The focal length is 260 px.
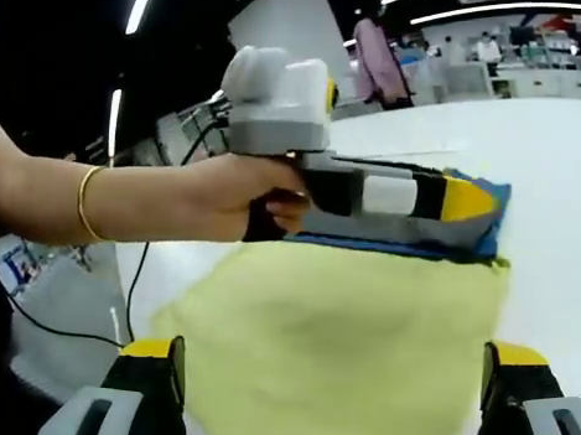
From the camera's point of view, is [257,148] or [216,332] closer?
[257,148]

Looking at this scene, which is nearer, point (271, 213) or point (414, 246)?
point (271, 213)

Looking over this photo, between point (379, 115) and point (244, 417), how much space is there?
1.132m

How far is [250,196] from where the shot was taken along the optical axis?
16.3cm

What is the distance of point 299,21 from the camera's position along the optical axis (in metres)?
2.625

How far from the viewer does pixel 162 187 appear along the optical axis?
0.154 m

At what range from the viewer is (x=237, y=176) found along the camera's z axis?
15.5 cm

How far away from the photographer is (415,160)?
44.7 centimetres

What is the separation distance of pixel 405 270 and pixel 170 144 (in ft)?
18.715

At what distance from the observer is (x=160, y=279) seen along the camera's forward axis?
43.7 cm

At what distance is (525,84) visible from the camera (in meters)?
1.246

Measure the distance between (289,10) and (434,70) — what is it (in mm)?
1942

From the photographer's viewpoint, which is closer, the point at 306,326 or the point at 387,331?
the point at 387,331

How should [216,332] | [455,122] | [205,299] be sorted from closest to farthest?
[216,332] → [205,299] → [455,122]

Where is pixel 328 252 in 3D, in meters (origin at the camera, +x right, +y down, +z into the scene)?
(0.044, 0.041, 0.302)

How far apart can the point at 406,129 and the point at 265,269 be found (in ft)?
1.952

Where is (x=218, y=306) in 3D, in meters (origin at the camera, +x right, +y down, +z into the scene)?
(-0.088, 0.106, 0.295)

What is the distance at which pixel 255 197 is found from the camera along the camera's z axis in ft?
0.573

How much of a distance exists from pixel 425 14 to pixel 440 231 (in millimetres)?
6648

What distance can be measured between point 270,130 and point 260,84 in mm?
31

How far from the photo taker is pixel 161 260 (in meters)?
0.521

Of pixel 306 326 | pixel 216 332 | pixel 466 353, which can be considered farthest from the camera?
pixel 216 332

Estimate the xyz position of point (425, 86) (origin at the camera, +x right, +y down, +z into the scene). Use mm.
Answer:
(1202, -1233, 1972)
